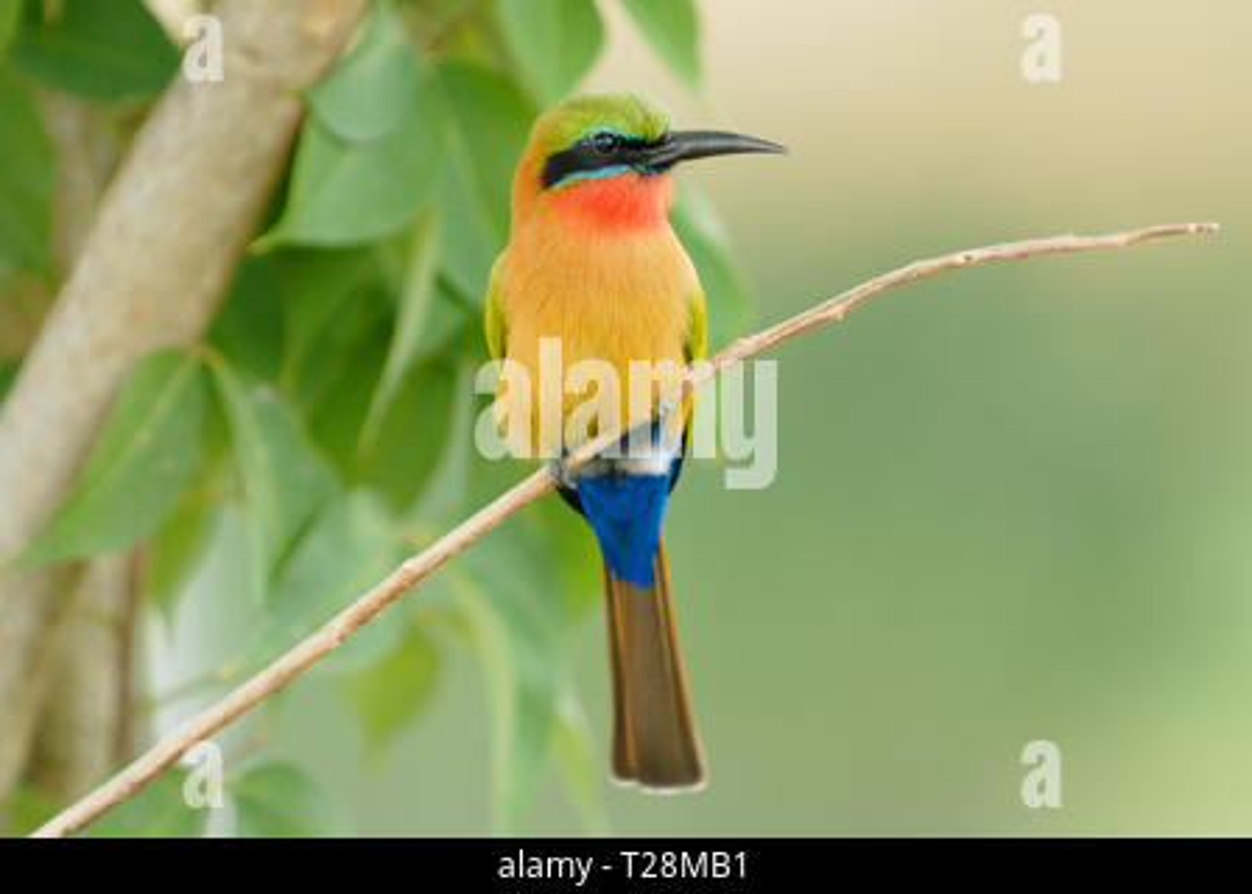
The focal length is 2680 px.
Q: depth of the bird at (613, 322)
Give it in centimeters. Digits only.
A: 67.7
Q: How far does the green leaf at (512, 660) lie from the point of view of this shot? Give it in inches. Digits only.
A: 32.0
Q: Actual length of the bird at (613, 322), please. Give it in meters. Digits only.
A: 0.174
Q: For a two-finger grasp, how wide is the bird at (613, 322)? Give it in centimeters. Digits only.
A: 5.3
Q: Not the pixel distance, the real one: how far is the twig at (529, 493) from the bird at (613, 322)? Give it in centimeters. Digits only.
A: 8.6
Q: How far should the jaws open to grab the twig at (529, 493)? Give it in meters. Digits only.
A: 0.004
